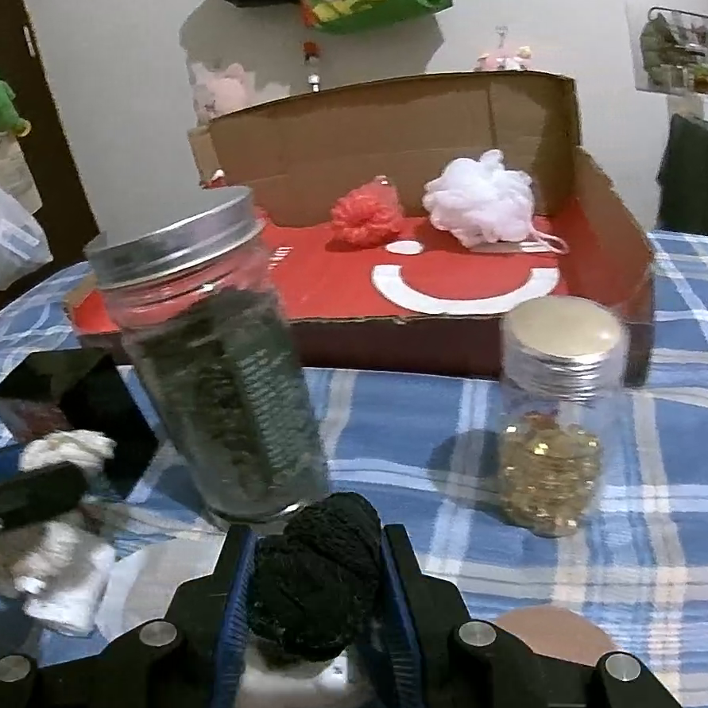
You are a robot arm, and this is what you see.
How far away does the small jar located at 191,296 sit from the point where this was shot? Approximately 13.4 cm.
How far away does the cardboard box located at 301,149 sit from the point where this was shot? Approximately 43.3 cm.
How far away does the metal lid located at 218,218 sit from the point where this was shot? Approximately 12.6 cm.
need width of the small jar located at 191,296 Approximately 5.2 cm.
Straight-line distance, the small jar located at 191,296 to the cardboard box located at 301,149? Approximately 37.6 cm.
